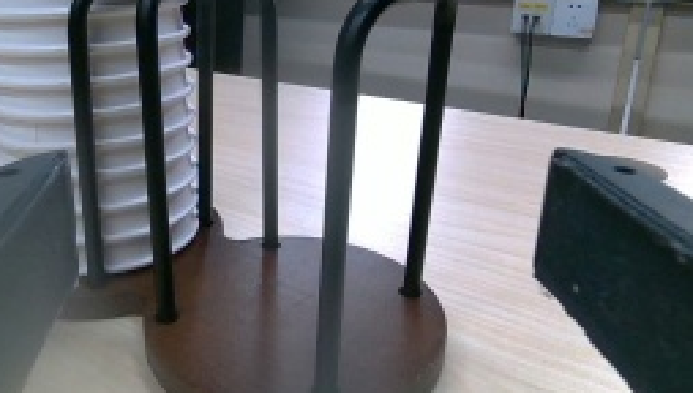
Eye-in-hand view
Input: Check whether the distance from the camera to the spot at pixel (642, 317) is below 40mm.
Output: no
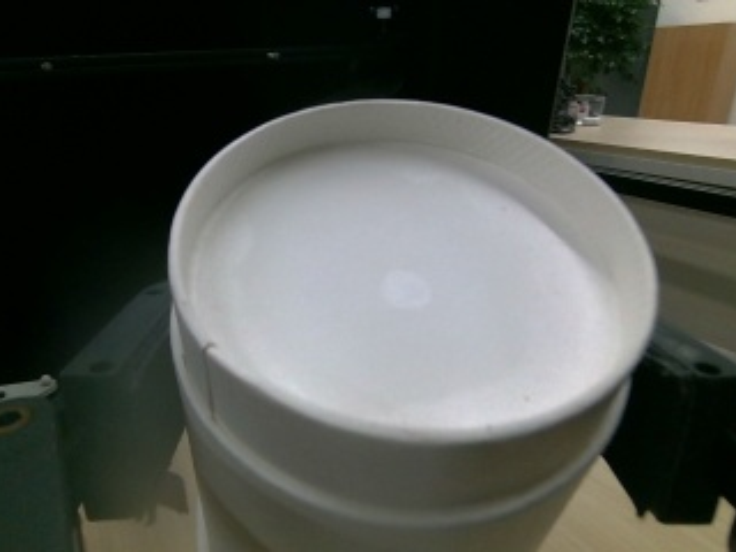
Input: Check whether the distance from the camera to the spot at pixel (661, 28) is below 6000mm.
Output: yes
